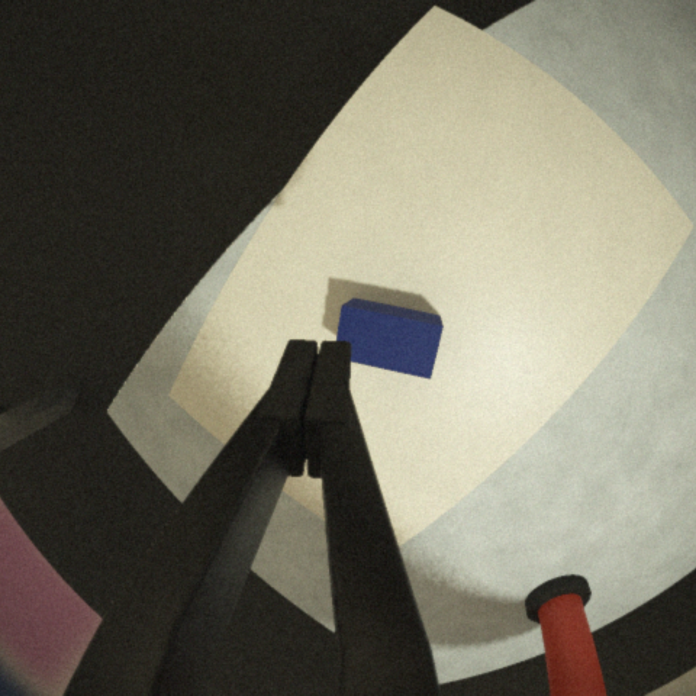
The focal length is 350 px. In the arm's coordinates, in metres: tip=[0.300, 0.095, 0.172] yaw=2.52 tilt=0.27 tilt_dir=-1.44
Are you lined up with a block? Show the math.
Block: at (390, 337)
Where the gripper would land: (385, 295)
Error right in the picture ≈ 0.010 m
Error up in the picture ≈ -0.022 m
Picture right, in the arm's axes = (cos(yaw), sin(yaw)) = (cos(2.52), sin(2.52)) = (-0.813, 0.582)
Picture up, in the arm's axes = (-sin(yaw), cos(yaw)) = (-0.582, -0.813)
Move = error right * picture right + error up * picture up = 0.010 * (-0.813, 0.582) + (-0.022) * (-0.582, -0.813) = (0.005, 0.024) m
New position = tip + move = (0.300, 0.095) + (0.005, 0.024) = (0.305, 0.119) m
Distance to move = sqrt(0.005^2 + 0.024^2) = 0.025 m
Lined up (within 0.02 m)? 0.025 >= 0.02, so no
